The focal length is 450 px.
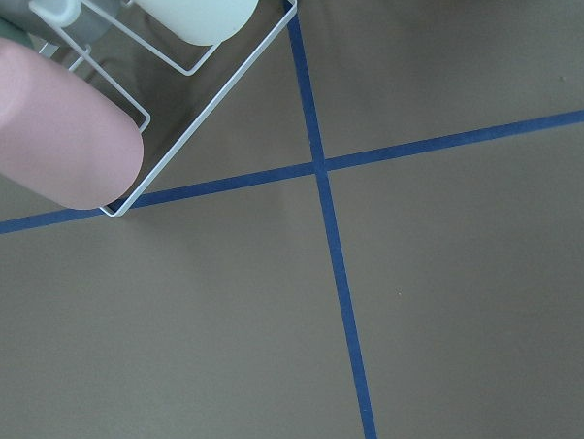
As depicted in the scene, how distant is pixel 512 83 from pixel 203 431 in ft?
1.263

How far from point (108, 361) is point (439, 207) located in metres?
0.305

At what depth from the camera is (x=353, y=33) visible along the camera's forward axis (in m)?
0.368

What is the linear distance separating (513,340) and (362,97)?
23.6 centimetres

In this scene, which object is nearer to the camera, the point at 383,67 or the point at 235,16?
the point at 235,16

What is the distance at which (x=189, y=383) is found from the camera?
1.238ft

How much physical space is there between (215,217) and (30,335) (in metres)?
0.187

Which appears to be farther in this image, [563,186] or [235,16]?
[563,186]

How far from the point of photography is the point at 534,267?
369mm

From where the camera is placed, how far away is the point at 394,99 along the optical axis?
1.209ft

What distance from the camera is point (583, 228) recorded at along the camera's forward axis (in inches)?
14.44

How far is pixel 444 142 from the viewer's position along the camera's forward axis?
0.368 metres

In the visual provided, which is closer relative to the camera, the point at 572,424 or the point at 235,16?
the point at 235,16

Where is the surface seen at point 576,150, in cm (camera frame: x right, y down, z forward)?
(23.1, -5.6, 36.6)

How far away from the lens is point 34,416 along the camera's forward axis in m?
0.381

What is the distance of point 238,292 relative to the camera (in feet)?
1.231

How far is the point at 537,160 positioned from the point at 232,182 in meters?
0.250

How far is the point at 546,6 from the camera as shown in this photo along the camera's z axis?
364 millimetres

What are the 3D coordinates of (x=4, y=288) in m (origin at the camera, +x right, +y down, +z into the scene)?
(-0.242, 0.059, 0.380)

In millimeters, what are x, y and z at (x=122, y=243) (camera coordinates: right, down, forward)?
(-141, 20, 377)

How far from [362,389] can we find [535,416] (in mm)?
146
